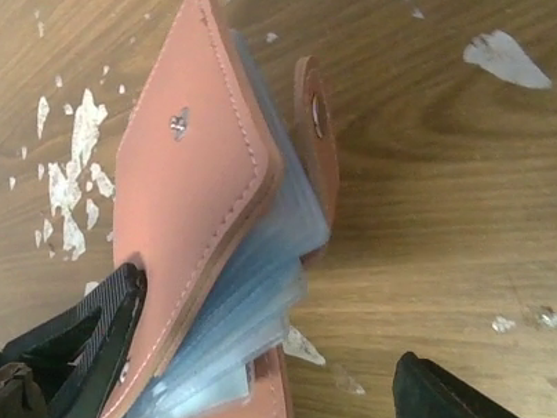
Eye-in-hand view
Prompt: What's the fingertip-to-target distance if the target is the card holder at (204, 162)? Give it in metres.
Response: around 0.049 meters

